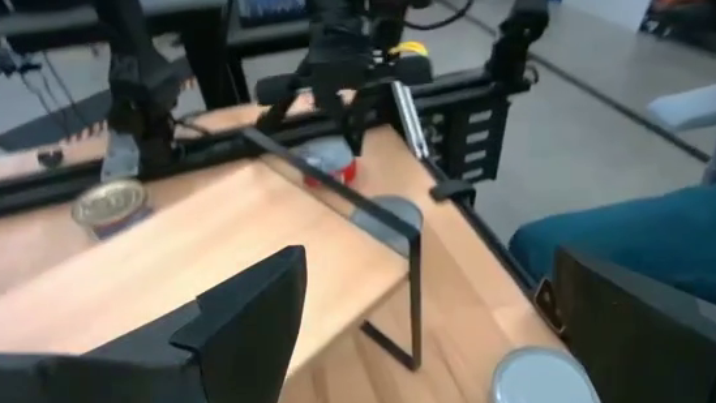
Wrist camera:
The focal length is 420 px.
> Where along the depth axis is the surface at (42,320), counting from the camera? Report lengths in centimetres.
28.6
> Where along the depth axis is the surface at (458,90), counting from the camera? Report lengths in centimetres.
75.5
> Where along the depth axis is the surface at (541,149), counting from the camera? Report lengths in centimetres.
193.5
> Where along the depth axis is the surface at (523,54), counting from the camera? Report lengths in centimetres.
71.8
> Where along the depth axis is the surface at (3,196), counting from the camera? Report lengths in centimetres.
63.4
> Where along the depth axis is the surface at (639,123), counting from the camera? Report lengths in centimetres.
204.3
